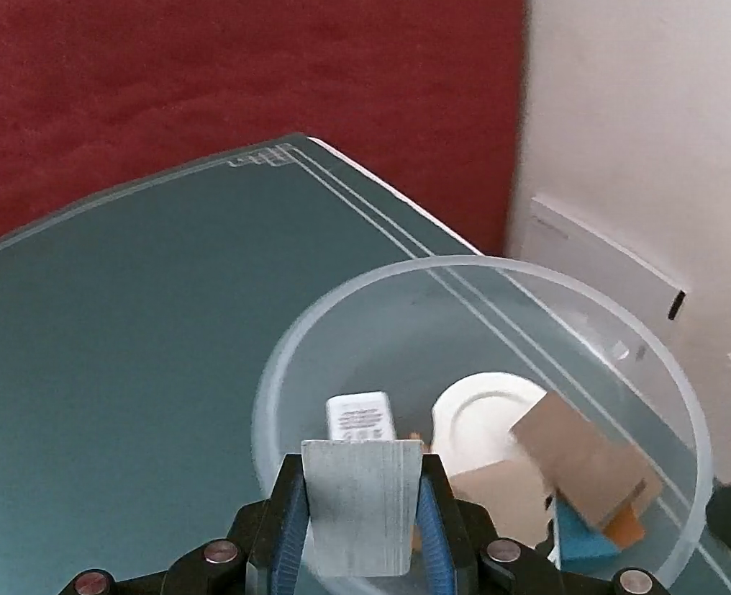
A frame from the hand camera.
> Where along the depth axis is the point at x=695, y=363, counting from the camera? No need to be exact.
Roughly 0.65 m from the viewpoint.
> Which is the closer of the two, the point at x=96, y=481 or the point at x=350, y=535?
The point at x=350, y=535 is closer.
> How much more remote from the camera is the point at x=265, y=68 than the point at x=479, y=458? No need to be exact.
By about 0.37 m.
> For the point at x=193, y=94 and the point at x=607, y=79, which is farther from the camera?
The point at x=607, y=79 is the farther one.
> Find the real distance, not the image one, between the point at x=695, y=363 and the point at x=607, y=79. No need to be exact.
The distance is about 0.54 m.
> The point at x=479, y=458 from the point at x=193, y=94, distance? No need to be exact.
Around 0.55 m.
